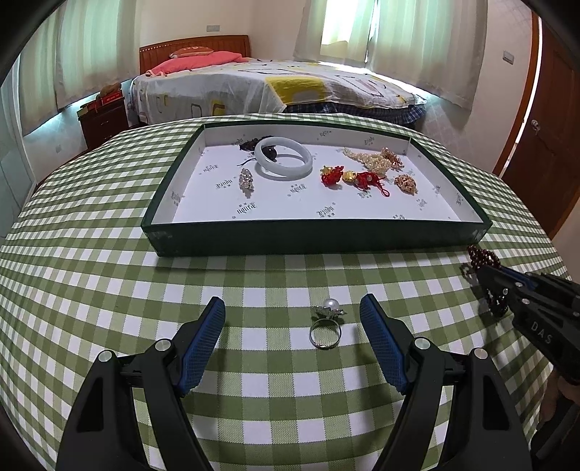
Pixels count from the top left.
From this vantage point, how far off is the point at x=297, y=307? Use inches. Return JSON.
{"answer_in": 5.5}
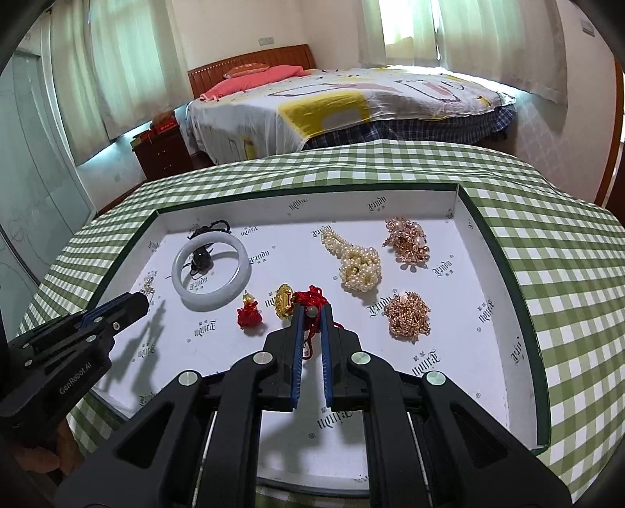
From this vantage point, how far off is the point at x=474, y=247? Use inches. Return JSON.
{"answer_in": 6.2}
